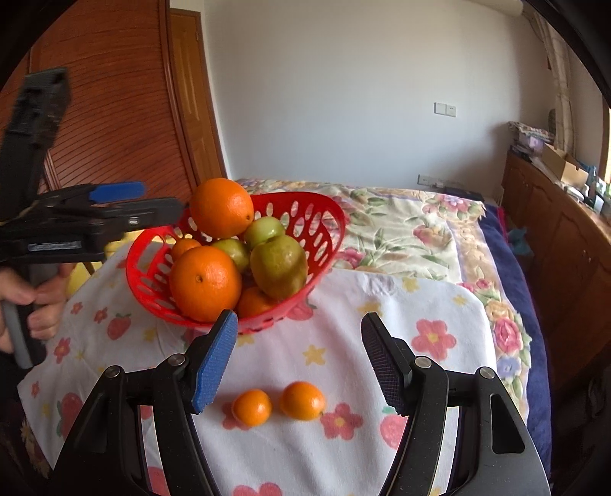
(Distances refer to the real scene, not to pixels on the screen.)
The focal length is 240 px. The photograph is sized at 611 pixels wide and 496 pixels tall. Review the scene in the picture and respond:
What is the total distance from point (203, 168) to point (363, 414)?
2178mm

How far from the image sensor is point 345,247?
0.798 metres

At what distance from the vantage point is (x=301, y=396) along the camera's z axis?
16.3 centimetres

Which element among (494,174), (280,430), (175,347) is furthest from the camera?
(494,174)

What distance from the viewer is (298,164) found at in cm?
197.0

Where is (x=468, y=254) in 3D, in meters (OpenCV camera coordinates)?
(0.607, 0.007, 0.684)

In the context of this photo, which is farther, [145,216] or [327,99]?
[327,99]

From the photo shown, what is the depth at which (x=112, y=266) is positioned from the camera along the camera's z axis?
378 mm

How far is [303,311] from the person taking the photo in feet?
0.889

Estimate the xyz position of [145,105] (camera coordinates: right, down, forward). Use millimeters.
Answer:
(-690, -660, 732)

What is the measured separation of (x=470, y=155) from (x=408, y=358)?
197.2 centimetres

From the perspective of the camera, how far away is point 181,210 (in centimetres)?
13.9

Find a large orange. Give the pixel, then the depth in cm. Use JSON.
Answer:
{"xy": [222, 208], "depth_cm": 26.4}

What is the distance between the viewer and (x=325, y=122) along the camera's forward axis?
1.650m

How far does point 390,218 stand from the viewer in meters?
0.917

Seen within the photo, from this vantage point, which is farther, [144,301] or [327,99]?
[327,99]

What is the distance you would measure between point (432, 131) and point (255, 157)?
1551 millimetres

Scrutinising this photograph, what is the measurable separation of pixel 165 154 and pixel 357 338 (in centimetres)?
114.6

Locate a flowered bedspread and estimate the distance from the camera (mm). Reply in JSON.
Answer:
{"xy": [401, 229], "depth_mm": 851}

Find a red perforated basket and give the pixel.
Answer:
(328,217)
